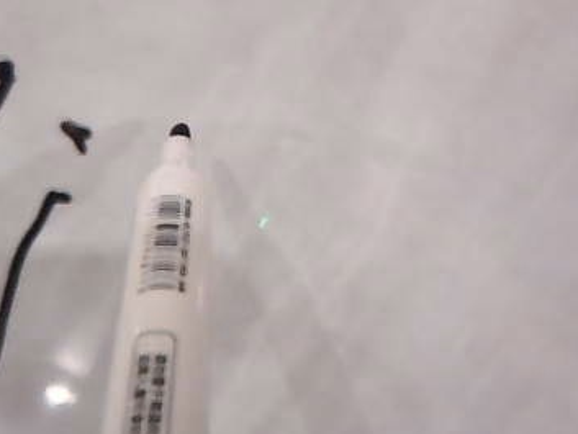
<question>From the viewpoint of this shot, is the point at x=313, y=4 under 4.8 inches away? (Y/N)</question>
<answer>N.</answer>
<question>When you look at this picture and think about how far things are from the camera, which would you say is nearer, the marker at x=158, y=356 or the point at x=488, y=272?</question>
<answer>The marker at x=158, y=356.</answer>
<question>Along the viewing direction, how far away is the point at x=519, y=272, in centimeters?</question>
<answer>19.0 centimeters.</answer>
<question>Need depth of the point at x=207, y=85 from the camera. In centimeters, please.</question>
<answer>17.4 centimeters.</answer>
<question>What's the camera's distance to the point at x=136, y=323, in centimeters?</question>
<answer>11.3 centimeters.</answer>
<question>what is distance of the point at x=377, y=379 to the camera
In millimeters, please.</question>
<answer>199 millimeters.</answer>
